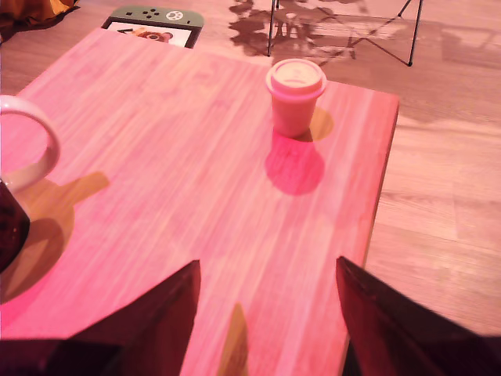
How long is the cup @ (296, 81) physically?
Approx. 4.8 cm
